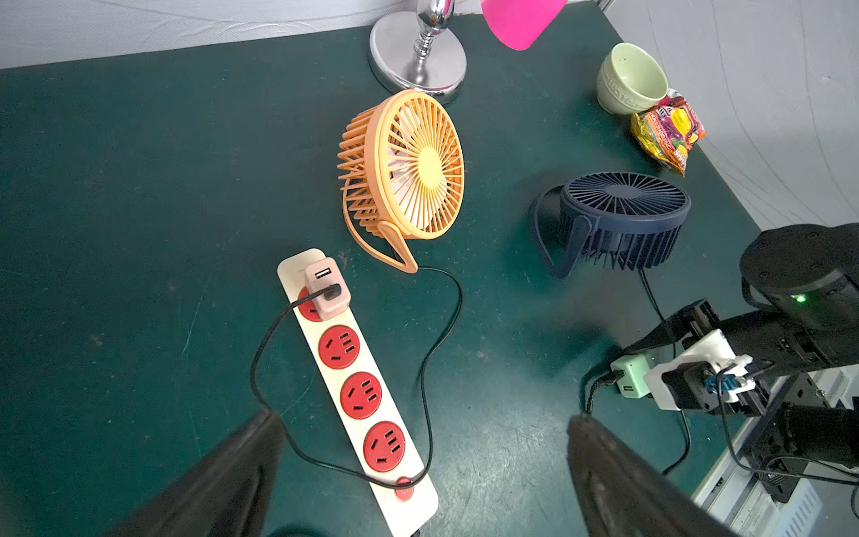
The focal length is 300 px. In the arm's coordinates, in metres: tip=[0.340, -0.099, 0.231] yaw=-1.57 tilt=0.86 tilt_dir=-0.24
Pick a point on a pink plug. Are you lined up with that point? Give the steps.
Pink plug: pixel (333, 307)
Spot straight below the gripper: (367, 399)
Gap right in the image ≈ -0.036 m
Gap up in the image ≈ 0.064 m
Image right, in the arm's axes = (cos(yaw), sin(yaw)) = (cos(-1.57), sin(-1.57)) = (0.001, -1.000)
Image up, in the arm's axes = (-sin(yaw), cos(yaw)) = (1.000, 0.001)
Move = gap right · image right + gap up · image up = -0.036 · (0.001, -1.000) + 0.064 · (1.000, 0.001) = (0.064, 0.036) m
New position = tip + move = (0.340, -0.099) + (0.064, 0.036) = (0.404, -0.063) m
Length of the move = √(0.064² + 0.036²) = 0.073 m
Lined up (within 0.02 m)? 0.073 ≥ 0.02, so no
